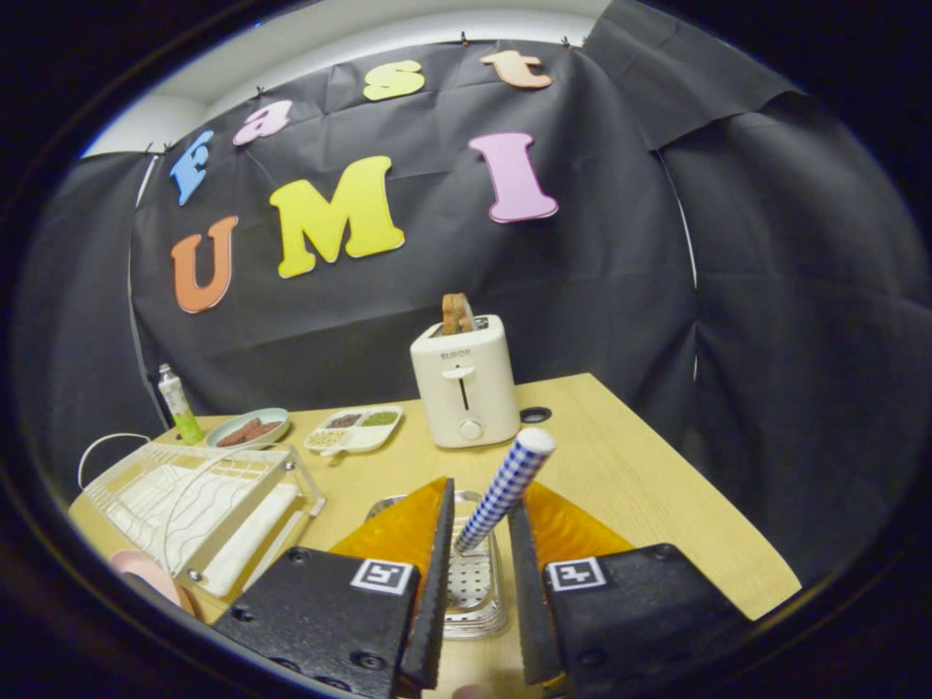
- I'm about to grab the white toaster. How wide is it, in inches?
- 4.7 in
